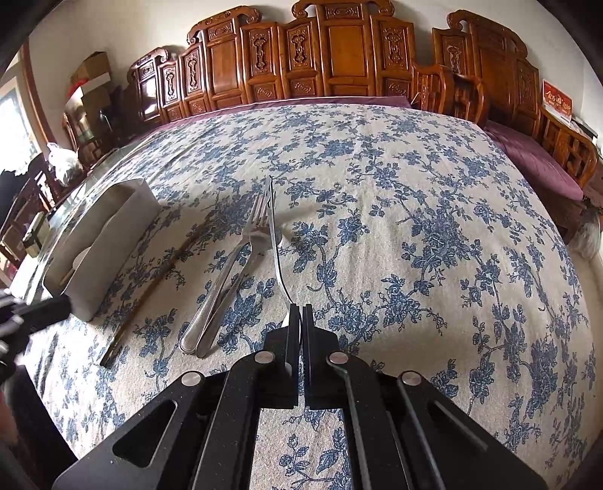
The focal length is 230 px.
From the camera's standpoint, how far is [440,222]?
0.210 m

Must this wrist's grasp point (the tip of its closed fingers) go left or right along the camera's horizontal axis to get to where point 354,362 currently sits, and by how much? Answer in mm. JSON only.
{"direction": "right", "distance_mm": 19}

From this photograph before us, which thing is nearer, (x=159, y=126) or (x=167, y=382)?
(x=167, y=382)

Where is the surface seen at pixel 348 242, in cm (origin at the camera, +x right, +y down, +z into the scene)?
(4.4, -1.1, 20.9)

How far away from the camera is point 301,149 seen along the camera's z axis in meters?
0.341

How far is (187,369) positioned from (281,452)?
0.307ft

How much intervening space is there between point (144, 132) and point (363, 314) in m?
1.957

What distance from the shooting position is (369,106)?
1.577 ft

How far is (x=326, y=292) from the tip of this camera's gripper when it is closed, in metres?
0.055

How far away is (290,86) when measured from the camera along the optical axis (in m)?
1.003

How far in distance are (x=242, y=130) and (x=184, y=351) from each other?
18.21 inches

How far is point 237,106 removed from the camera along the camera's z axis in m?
1.068

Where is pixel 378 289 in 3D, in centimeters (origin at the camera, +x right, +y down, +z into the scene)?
(6.2, 2.8, 17.5)

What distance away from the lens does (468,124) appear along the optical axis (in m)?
0.404

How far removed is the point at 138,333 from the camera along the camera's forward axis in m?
0.173

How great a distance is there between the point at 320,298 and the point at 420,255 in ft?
0.322

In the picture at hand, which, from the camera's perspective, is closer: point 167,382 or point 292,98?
point 167,382

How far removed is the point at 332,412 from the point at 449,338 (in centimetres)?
9.9

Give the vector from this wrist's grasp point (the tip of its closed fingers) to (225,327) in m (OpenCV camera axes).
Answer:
(-0.060, 0.021, 0.041)

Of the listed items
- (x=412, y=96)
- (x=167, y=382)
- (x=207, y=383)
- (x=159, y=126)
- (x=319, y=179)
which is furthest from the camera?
(x=159, y=126)

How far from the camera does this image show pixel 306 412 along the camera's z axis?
0.124 meters

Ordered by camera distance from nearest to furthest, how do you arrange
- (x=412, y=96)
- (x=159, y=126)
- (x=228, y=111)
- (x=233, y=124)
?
(x=233, y=124) < (x=412, y=96) < (x=228, y=111) < (x=159, y=126)

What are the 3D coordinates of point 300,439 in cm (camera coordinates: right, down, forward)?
(0.0, 11.7, 11.2)

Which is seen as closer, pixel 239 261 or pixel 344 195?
pixel 239 261

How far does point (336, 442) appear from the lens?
108mm

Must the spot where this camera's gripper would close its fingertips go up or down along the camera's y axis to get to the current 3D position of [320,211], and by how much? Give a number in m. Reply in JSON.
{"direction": "up", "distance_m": 0.082}

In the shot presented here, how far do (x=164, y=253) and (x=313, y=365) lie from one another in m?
0.229
